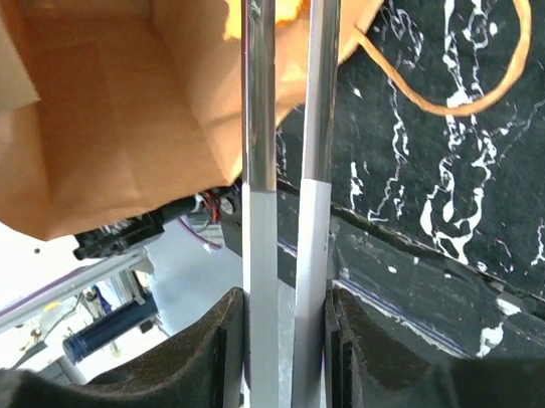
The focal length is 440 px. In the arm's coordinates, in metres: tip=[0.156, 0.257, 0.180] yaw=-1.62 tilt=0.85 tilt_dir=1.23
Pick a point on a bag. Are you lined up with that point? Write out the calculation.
Bag: at (83, 118)
Spot straight below the gripper: (508, 155)
Error right in the image ≈ -0.252 m
Error up in the image ≈ -0.016 m (as if seen from straight overhead; perspective puts the point's pixel above the landing spot)
Image right, in the arm's axes = (cos(yaw), sin(yaw)) = (cos(-1.62), sin(-1.62)) = (-0.049, -0.999)
Image up, in the arm's axes = (-sin(yaw), cos(yaw)) = (0.999, -0.049)
Move = error right × image right + error up × image up = -0.252 × (-0.049, -0.999) + (-0.016) × (0.999, -0.049) = (-0.004, 0.253) m
Target = tip + move = (0.156, 0.257) + (-0.004, 0.253) = (0.152, 0.510) m
Length of the move = √((-0.004)² + 0.253²) = 0.253 m
Lined up (within 0.02 m)? 0.253 ≥ 0.02, so no
